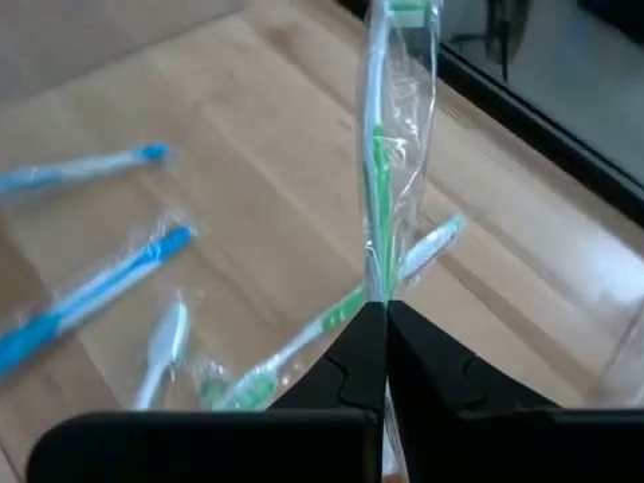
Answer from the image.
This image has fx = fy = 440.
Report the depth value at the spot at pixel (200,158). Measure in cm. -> approximately 28.7 centimetres
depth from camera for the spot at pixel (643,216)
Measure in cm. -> approximately 28.7 centimetres
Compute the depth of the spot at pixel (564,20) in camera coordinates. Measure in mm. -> approximately 2315 millimetres
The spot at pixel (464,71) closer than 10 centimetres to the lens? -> no
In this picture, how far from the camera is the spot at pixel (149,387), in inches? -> approximately 8.0 inches
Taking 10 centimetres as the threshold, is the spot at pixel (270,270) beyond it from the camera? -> yes
